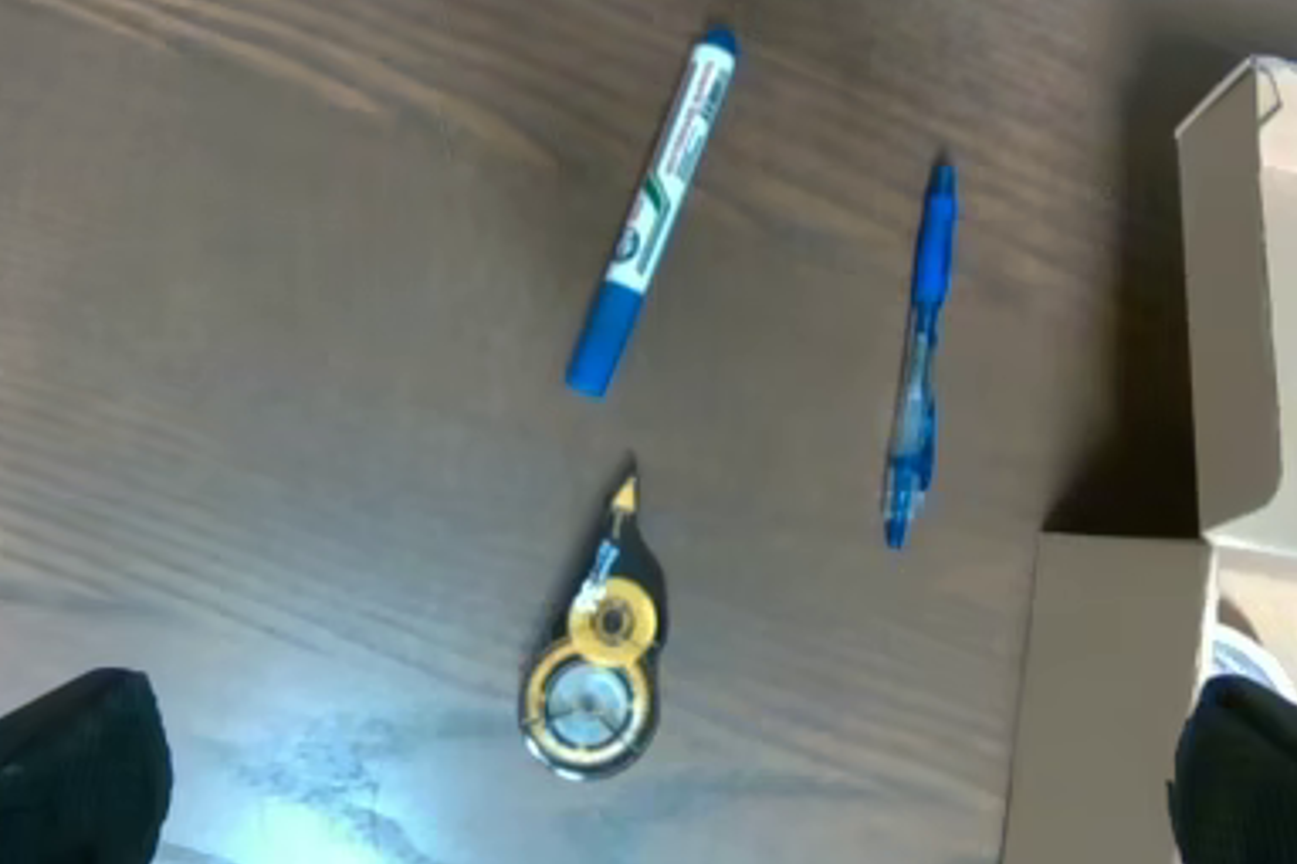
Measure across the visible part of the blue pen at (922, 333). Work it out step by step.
Physical size ~ 14.4 cm
Endpoints: (902, 548), (940, 160)
Size in pixels = sqrt((940 - 902)**2 + (548 - 160)**2) = 390 px
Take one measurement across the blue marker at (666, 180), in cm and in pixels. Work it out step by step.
Physical size ~ 14.1 cm
Endpoints: (582, 394), (727, 28)
Size in pixels = sqrt((727 - 582)**2 + (394 - 28)**2) = 394 px
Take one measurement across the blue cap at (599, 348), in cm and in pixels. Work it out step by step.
Physical size ~ 3.8 cm
Endpoints: (583, 394), (622, 289)
Size in pixels = sqrt((622 - 583)**2 + (394 - 289)**2) = 112 px
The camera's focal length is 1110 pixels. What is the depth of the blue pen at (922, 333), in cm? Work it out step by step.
Distance from the camera = focal length * physical size / size in pixels = 1110 * 14.4 / 390 = 41.0 cm
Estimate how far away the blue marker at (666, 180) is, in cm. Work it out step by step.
Distance from the camera = focal length * physical size / size in pixels = 1110 * 14.1 / 394 = 39.7 cm
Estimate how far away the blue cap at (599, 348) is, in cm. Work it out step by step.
Distance from the camera = focal length * physical size / size in pixels = 1110 * 3.8 / 112 = 37.7 cm
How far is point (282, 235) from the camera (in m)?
0.38
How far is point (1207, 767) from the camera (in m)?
0.09
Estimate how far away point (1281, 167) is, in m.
0.34
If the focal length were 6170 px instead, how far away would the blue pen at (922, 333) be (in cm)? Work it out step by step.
Distance from the camera = focal length * physical size / size in pixels = 6170 * 14.4 / 390 = 227.8 cm
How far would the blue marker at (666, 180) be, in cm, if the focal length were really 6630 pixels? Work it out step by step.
Distance from the camera = focal length * physical size / size in pixels = 6630 * 14.1 / 394 = 237.3 cm
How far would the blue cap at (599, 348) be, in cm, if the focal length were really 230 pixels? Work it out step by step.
Distance from the camera = focal length * physical size / size in pixels = 230 * 3.8 / 112 = 7.8 cm
